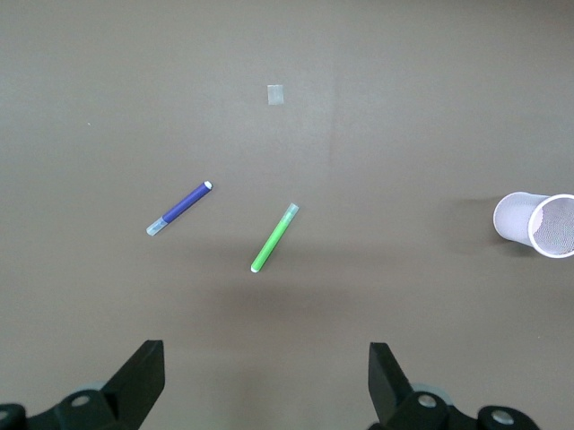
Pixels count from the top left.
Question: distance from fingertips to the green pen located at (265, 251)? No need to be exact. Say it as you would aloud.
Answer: sixteen inches

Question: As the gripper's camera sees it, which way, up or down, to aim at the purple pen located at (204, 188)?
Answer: up

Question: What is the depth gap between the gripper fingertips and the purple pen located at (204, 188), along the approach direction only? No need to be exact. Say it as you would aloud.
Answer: sixteen inches

